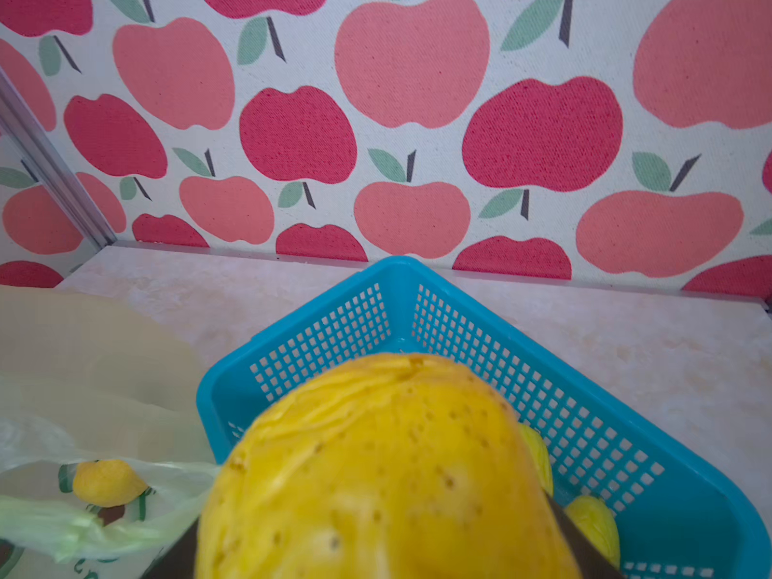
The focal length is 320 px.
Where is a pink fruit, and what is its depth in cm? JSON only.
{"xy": [411, 53], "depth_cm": 38.9}
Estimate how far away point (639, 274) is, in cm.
49.1
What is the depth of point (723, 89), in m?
0.342
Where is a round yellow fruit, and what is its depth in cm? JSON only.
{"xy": [588, 513], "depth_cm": 25.2}
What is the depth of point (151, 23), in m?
0.433
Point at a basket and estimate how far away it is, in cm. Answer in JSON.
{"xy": [691, 527], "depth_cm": 22.1}
